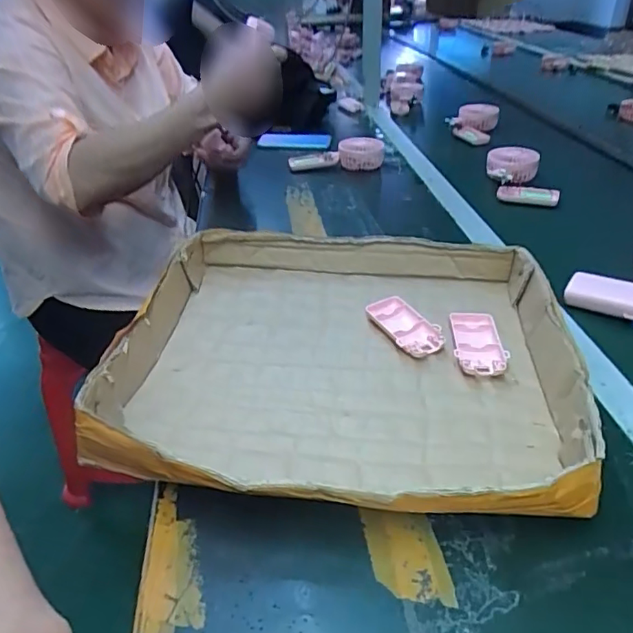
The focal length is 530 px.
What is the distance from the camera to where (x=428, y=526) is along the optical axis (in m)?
0.395

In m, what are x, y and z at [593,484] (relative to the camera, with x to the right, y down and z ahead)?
(0.188, 0.114, 0.363)

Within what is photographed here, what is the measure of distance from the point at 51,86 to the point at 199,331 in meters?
0.433

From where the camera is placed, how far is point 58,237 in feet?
3.098

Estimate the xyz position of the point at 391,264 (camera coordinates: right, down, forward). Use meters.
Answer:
(0.097, -0.067, 0.684)

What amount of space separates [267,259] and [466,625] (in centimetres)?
47.1

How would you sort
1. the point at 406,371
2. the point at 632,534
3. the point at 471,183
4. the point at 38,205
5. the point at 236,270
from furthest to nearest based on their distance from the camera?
the point at 471,183, the point at 38,205, the point at 236,270, the point at 406,371, the point at 632,534

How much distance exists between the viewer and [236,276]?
2.268ft

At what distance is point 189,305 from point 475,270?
1.162 feet

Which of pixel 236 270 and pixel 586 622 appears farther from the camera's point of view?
pixel 236 270

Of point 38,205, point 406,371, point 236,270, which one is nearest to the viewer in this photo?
point 406,371

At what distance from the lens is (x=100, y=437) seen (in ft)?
1.305

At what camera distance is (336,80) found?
71.60 inches

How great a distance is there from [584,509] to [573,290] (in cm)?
33.8

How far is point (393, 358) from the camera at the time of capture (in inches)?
21.89

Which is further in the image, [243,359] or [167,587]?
[243,359]

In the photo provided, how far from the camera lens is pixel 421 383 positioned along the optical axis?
52.3 cm

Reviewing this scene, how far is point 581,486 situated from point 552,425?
0.364ft

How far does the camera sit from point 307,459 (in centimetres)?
43.7

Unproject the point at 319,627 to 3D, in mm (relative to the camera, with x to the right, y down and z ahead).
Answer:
(2, 196, 336)

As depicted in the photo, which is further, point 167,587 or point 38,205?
point 38,205

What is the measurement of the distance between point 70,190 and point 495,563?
26.07 inches

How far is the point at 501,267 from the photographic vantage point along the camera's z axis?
651 mm
